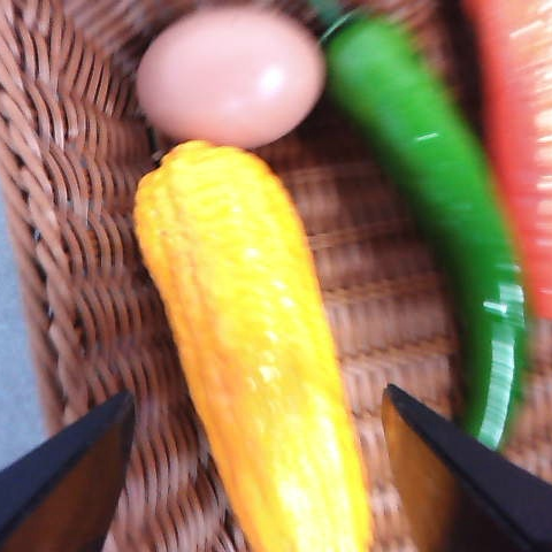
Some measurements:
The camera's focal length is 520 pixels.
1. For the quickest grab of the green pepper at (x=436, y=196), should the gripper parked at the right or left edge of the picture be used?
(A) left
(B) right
(B)
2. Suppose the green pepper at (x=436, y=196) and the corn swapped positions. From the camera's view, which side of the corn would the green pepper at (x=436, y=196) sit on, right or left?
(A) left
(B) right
(A)
